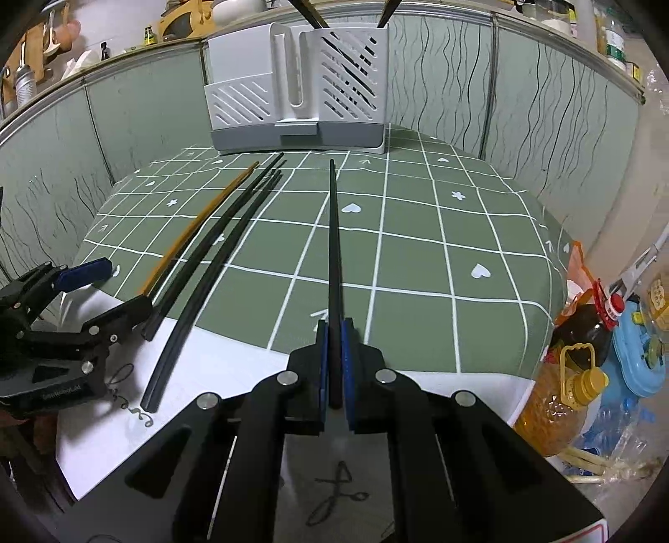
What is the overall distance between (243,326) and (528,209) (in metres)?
0.265

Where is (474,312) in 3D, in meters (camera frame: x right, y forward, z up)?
(0.083, 0.131, -0.026)

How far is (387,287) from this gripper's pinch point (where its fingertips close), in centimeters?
4.5

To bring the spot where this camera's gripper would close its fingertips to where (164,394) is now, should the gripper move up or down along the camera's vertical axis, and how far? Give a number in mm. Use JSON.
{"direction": "down", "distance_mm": 30}

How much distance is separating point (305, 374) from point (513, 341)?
115mm

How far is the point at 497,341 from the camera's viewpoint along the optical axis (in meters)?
0.116

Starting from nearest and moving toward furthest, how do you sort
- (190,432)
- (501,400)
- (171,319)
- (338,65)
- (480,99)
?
(190,432) < (501,400) < (171,319) < (338,65) < (480,99)

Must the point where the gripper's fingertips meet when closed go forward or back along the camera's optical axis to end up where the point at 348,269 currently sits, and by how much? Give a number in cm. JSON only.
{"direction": "forward", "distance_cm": 3.0}

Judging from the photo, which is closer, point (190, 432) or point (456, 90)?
point (190, 432)

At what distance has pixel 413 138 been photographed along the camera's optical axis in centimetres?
35.0

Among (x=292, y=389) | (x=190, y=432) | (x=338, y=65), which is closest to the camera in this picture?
(x=190, y=432)

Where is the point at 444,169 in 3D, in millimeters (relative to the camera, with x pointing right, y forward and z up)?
(132, 266, 115)

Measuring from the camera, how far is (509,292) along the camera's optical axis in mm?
138

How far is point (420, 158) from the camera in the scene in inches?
11.47

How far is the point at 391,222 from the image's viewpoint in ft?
0.627

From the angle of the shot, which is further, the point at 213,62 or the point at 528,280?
the point at 213,62

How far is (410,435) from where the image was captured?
0.176ft

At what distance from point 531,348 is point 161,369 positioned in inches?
8.40

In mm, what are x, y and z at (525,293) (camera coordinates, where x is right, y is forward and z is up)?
(129, 136, -18)

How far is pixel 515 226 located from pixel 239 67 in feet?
1.213

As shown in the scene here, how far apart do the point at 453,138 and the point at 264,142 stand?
46.3 cm

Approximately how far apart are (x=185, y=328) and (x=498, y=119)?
65.4 centimetres

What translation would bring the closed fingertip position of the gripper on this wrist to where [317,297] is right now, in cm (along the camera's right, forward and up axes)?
(-1.0, 1.7, 1.9)

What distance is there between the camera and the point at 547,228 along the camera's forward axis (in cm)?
19.1

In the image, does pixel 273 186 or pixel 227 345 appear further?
pixel 273 186

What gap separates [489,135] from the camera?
0.452 m

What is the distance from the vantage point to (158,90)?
0.528 metres
